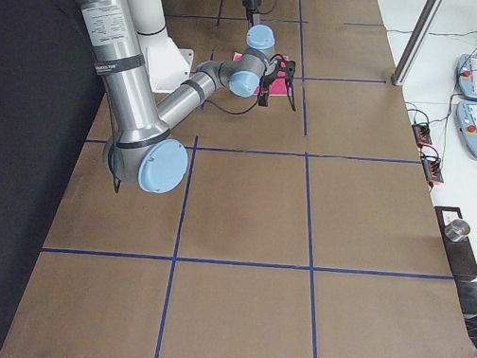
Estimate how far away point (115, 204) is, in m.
1.13
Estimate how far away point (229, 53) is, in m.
1.56
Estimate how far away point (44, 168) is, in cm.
117.5
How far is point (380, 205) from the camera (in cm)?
112.3
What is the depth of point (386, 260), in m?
1.02
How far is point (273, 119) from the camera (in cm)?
133.8
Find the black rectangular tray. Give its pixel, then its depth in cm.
(460, 255), 106.8 cm
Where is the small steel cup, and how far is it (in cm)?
(457, 229), 109.6 cm
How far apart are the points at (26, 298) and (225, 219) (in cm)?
59.1
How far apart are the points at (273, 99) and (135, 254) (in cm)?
77.1
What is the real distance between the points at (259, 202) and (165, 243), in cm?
32.1
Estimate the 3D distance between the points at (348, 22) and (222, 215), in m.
1.19
